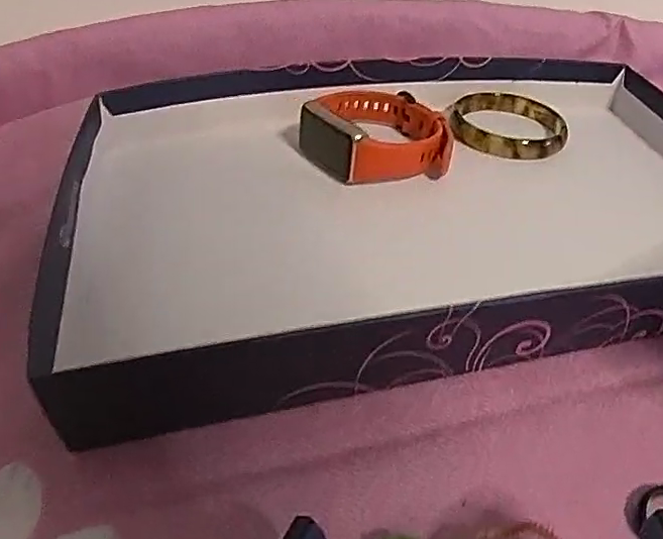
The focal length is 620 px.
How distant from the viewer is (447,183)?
0.266 metres

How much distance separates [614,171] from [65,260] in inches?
9.85

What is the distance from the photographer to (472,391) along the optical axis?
17.9 centimetres

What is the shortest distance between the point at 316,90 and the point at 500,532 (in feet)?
0.767

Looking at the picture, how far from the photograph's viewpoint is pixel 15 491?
0.503 ft

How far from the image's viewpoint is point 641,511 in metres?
0.143

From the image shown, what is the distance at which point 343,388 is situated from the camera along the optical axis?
17.4 centimetres

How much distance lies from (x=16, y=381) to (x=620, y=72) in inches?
13.60

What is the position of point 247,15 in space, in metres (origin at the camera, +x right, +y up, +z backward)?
(-0.057, 0.153, -0.354)

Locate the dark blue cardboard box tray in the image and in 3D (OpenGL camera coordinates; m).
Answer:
[374,361], at (0.012, -0.025, -0.170)

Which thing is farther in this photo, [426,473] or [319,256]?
[319,256]

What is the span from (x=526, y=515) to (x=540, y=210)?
0.145m

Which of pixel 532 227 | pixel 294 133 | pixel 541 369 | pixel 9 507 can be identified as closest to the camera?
pixel 9 507

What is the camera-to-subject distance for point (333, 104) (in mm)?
296

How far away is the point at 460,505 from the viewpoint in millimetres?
150

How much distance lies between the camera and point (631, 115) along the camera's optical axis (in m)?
0.327

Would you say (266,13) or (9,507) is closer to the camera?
(9,507)

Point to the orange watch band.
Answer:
(374, 139)

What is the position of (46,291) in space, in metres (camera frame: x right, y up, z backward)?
(-0.088, -0.003, -0.177)

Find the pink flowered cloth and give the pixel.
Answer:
(193, 482)
